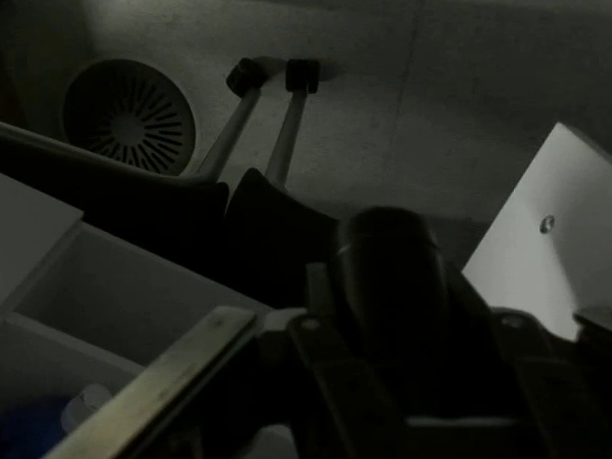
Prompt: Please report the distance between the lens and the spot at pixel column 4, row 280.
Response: ~0.331 metres

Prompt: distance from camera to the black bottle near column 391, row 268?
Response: ~0.145 metres

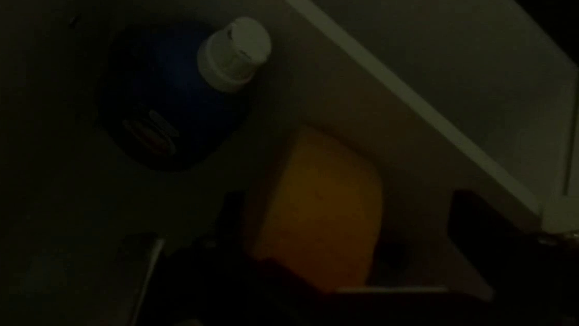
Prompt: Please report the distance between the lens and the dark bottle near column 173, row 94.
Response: ~0.164 metres

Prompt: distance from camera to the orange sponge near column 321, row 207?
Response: ~0.167 metres

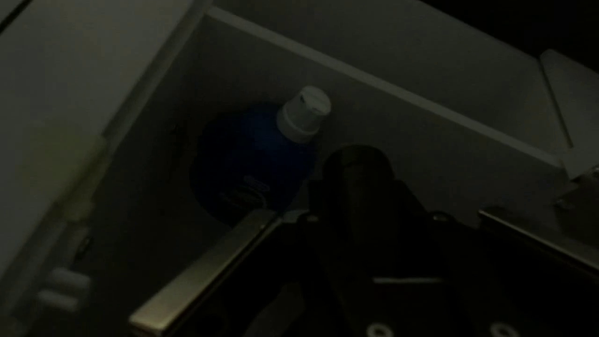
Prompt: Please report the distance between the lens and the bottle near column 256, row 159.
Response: ~0.199 metres

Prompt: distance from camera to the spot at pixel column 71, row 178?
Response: ~0.107 metres

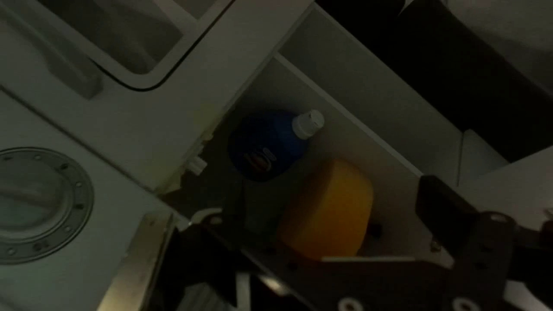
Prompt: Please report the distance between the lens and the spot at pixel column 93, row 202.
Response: ~0.147 metres

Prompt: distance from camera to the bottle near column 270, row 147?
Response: ~0.330 metres

